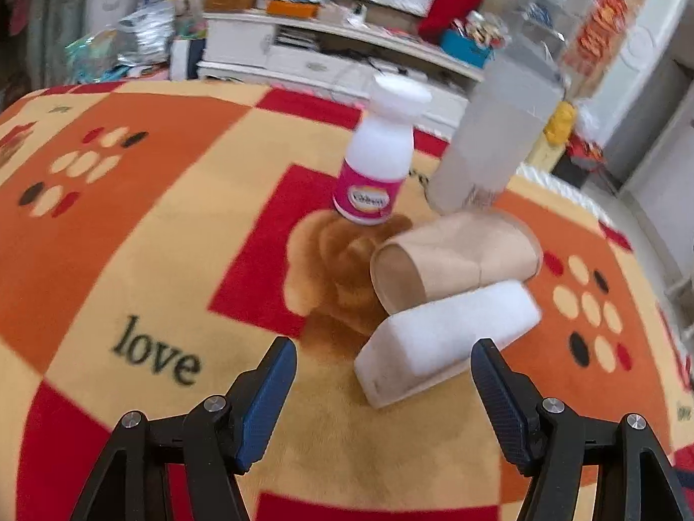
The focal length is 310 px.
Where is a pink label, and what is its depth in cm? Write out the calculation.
Pixel: (369, 195)
Endpoints: (336, 185), (393, 202)
Apparent size = sqrt((393 - 336)^2 + (202 - 185)^2) = 59 px
Real size ≈ 4.4 cm
Depth = focal length * real size / apparent size = 310 * 4.4 / 59 = 23.1 cm
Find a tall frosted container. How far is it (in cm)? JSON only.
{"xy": [492, 141], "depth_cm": 21.8}
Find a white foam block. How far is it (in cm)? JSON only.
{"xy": [447, 337], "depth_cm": 12.0}
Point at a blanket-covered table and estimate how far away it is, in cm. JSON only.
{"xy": [136, 241], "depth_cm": 15.7}
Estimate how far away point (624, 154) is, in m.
2.945
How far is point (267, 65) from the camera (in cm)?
129.0
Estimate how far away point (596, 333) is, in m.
0.239
